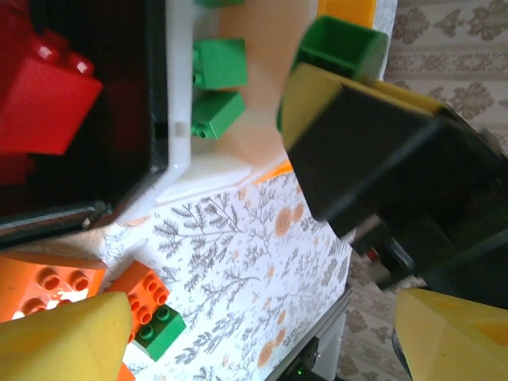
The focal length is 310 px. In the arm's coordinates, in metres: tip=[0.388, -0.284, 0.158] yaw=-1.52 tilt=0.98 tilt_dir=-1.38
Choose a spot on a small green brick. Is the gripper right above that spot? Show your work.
Small green brick: pixel (159, 333)
Where the gripper would land: (90, 227)
Gap right in the image ≈ 0.037 m
Gap up in the image ≈ -0.102 m
Image right, in the arm's axes = (cos(yaw), sin(yaw)) = (cos(-1.52), sin(-1.52)) = (0.051, -0.999)
Image up, in the arm's axes = (-sin(yaw), cos(yaw)) = (0.999, 0.051)
Move = gap right × image right + gap up × image up = 0.037 × (0.051, -0.999) + (-0.102) × (0.999, 0.051) = (-0.100, -0.042) m
Target = tip + move = (0.388, -0.284) + (-0.100, -0.042) = (0.288, -0.326) m
Length of the move = √((-0.100)² + (-0.042)²) = 0.108 m
Lined up (within 0.02 m)? 0.108 ≥ 0.02, so no
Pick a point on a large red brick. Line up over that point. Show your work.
Large red brick: pixel (48, 95)
Where the gripper would land: (90, 227)
Gap right in the image ≈ -0.009 m
Gap up in the image ≈ 0.061 m
Image right, in the arm's axes = (cos(yaw), sin(yaw)) = (cos(-1.52), sin(-1.52)) = (0.051, -0.999)
Image up, in the arm's axes = (-sin(yaw), cos(yaw)) = (0.999, 0.051)
Move = gap right × image right + gap up × image up = -0.009 × (0.051, -0.999) + 0.061 × (0.999, 0.051) = (0.060, 0.012) m
Target = tip + move = (0.388, -0.284) + (0.060, 0.012) = (0.448, -0.272) m
Length of the move = √(0.060² + 0.012²) = 0.061 m
Lined up already (within 0.02 m)? 0.061 ≥ 0.02, so no
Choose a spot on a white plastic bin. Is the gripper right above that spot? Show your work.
White plastic bin: pixel (178, 87)
Where the gripper would land: (90, 227)
Gap right in the image ≈ 0.026 m
Gap up in the image ≈ 0.062 m
Image right, in the arm's axes = (cos(yaw), sin(yaw)) = (cos(-1.52), sin(-1.52)) = (0.051, -0.999)
Image up, in the arm's axes = (-sin(yaw), cos(yaw)) = (0.999, 0.051)
Move = gap right × image right + gap up × image up = 0.026 × (0.051, -0.999) + 0.062 × (0.999, 0.051) = (0.063, -0.023) m
Target = tip + move = (0.388, -0.284) + (0.063, -0.023) = (0.451, -0.307) m
Length of the move = √(0.063² + (-0.023)²) = 0.067 m
Lined up (within 0.02 m)? 0.067 ≥ 0.02, so no
